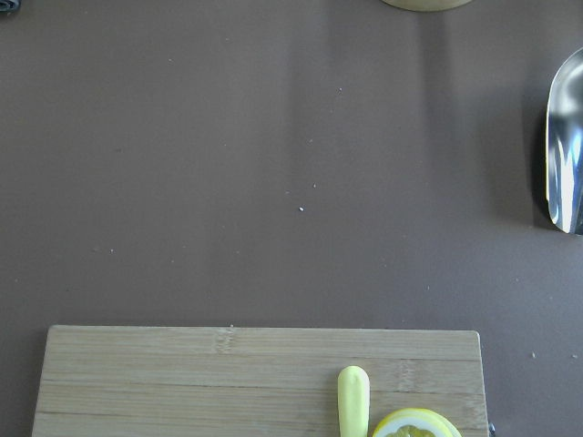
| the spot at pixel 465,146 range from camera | 36.1 centimetres |
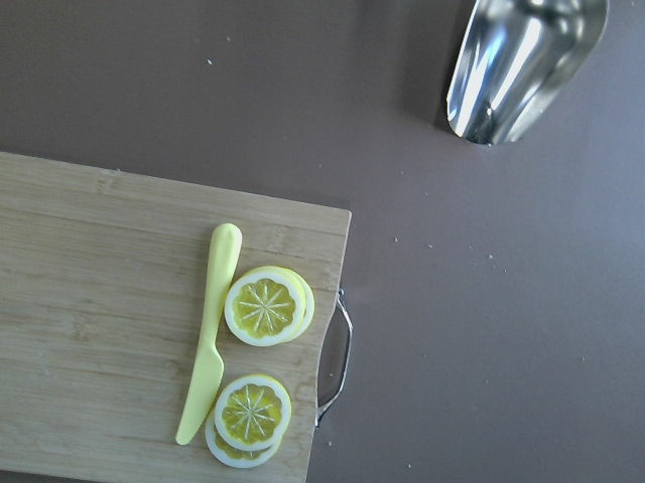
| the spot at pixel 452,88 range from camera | 36.1 centimetres |
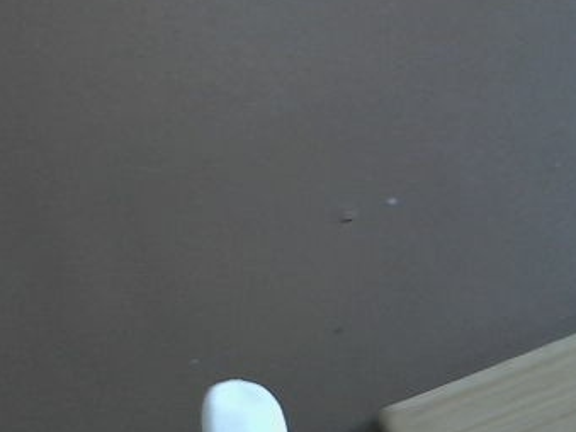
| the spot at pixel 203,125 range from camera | 29.0 centimetres |
